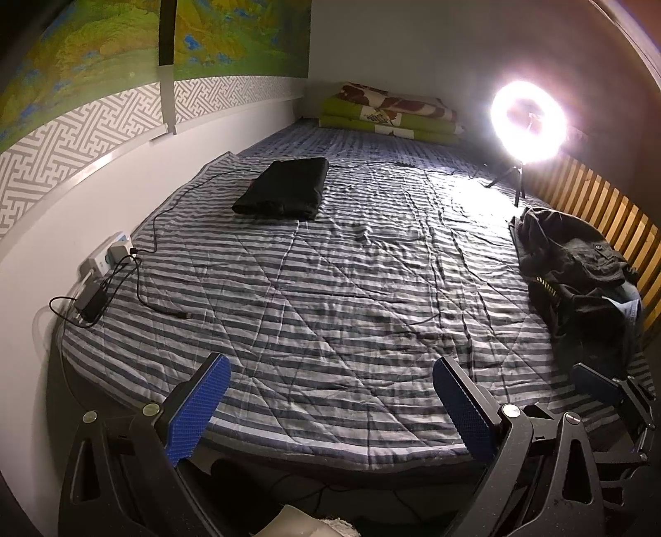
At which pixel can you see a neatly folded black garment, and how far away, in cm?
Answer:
(285, 188), 60.7 cm
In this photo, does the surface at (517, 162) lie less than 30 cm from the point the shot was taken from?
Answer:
no
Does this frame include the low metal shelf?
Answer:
no
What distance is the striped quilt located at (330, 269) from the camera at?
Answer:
I'd say 45.4 cm.
